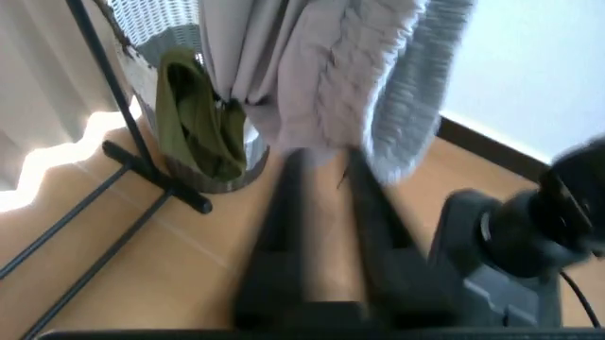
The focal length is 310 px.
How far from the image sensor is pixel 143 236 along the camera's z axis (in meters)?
0.823

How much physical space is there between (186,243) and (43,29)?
63.3cm

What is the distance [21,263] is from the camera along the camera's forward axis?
29.30 inches

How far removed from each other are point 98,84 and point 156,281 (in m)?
0.626

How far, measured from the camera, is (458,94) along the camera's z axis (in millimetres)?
1060

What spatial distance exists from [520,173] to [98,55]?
4.396 ft

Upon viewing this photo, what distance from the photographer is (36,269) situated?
2.439ft

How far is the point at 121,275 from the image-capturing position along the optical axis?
76.5cm

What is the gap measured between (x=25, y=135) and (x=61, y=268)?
1.253 ft

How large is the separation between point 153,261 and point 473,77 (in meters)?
1.119

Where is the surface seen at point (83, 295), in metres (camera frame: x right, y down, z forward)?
(-0.516, 0.299, 0.728)

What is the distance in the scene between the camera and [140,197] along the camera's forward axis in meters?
0.886

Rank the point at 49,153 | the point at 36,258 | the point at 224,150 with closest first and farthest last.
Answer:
the point at 224,150
the point at 36,258
the point at 49,153

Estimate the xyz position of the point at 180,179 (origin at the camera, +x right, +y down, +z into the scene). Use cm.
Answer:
(-34.8, 2.5, 89.9)

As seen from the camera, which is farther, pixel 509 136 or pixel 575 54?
pixel 509 136

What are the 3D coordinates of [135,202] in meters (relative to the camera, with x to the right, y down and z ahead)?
(-0.469, 0.090, 0.877)

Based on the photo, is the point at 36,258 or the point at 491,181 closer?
the point at 36,258

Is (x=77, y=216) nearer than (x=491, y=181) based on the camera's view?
Yes

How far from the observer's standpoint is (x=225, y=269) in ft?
2.606

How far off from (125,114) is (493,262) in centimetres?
76.4

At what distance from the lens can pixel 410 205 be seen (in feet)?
3.200

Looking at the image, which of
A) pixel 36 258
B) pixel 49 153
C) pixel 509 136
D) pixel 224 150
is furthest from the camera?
pixel 509 136

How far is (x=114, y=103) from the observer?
100.2cm
